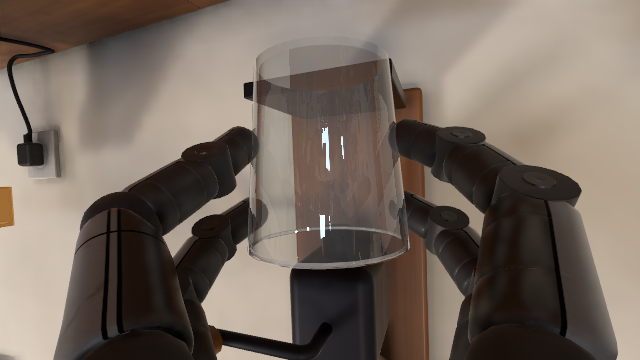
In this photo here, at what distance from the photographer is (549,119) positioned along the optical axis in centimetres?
25.4

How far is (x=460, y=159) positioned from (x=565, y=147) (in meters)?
0.231

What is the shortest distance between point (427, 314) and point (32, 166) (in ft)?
2.199

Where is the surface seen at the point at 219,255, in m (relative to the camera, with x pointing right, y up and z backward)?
(-0.041, -0.031, -0.118)

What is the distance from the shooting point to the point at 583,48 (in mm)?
244

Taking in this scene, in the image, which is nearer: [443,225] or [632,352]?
[443,225]

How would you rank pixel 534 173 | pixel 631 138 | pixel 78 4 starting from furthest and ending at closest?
1. pixel 78 4
2. pixel 631 138
3. pixel 534 173

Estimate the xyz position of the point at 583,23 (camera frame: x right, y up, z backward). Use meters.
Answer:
(0.220, 0.131, -0.243)

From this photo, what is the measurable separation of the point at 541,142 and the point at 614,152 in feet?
0.168

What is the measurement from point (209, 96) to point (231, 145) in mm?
313

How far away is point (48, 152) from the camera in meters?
0.504

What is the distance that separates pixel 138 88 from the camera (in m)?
0.432

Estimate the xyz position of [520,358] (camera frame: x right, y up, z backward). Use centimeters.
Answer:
(2.6, -2.4, -3.8)

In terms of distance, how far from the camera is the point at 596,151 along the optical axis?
244 millimetres

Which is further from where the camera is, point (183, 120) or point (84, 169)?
point (84, 169)

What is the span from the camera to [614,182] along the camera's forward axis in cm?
24.0

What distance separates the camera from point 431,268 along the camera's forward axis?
0.295 meters

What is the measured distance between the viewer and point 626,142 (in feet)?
0.776

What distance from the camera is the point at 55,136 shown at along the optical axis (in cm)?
50.1

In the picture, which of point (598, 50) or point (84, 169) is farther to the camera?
point (84, 169)

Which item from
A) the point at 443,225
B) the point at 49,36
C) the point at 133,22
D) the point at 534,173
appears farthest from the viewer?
the point at 49,36

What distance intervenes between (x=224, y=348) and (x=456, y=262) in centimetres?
39.5

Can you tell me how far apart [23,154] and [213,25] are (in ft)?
1.342
